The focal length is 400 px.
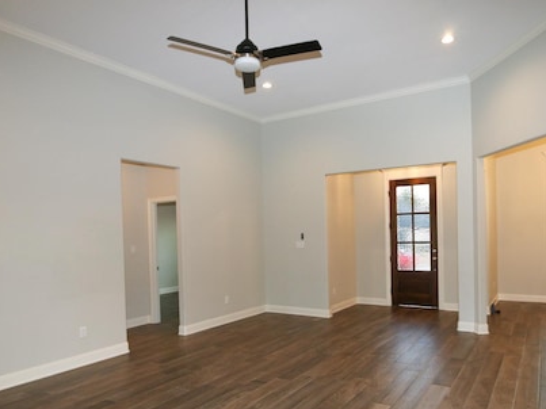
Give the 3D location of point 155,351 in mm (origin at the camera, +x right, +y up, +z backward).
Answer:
(-1453, -1849, -4988)

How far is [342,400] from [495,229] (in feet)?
18.1

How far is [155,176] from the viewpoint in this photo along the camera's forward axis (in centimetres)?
668

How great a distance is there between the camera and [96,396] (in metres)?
3.65

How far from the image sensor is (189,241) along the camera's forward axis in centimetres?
593

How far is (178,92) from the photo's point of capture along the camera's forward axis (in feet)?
19.4

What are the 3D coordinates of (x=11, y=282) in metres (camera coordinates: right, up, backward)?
(-2.50, -0.77, -4.05)

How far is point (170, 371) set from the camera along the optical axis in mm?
4204

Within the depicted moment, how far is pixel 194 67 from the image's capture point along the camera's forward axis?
5.16m

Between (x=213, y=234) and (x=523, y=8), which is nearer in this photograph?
(x=523, y=8)

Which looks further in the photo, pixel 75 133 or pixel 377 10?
pixel 75 133

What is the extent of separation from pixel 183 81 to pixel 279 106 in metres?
1.63

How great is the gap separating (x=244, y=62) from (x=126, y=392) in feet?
10.3

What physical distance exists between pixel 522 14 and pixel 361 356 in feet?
12.7

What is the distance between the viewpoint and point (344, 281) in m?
7.29

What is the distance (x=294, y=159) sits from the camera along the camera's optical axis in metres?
6.98

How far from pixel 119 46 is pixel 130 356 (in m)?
3.54

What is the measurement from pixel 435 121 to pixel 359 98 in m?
1.25

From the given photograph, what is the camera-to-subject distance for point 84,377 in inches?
163

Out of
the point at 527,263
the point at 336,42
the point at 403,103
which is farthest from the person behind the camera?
the point at 527,263

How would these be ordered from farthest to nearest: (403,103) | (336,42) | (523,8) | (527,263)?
(527,263), (403,103), (336,42), (523,8)

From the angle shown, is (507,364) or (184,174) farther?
(184,174)

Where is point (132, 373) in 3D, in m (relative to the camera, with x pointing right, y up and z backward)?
(-1.47, -1.79, -4.22)
